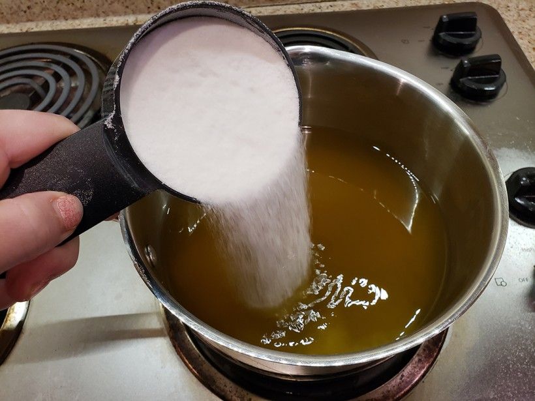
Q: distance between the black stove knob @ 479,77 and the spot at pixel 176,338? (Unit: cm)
Best guess: 24.6 centimeters.
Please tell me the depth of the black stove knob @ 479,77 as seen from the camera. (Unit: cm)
42.9 centimeters.
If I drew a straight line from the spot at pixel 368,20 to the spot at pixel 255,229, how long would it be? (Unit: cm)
approx 19.5 centimeters
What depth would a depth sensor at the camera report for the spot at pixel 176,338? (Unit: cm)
Roughly 36.4 centimeters from the viewpoint.
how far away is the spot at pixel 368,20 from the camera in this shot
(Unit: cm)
Looks like 47.8 centimeters.
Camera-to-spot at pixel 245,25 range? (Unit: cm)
I'd say 32.9 centimeters.
